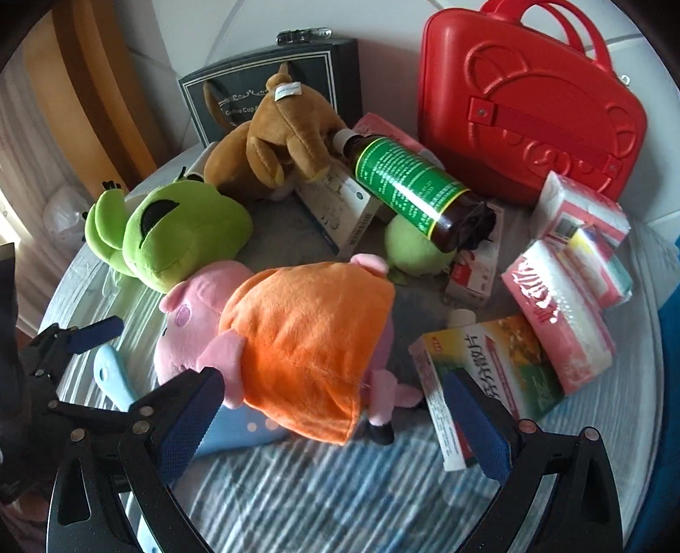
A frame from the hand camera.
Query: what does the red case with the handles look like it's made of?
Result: It looks like hard molded plastic with a raised design on the front.
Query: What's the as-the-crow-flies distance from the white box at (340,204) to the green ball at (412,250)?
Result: 79 millimeters.
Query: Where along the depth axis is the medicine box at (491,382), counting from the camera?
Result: 132 millimeters.
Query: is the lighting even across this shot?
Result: No, it's fairly dim and uneven, with dark corners and brighter light coming in from the left.
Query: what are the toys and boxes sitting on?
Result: a round-edged table with a streaky grey-blue surface
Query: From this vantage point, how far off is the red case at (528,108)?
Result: 169 millimeters.
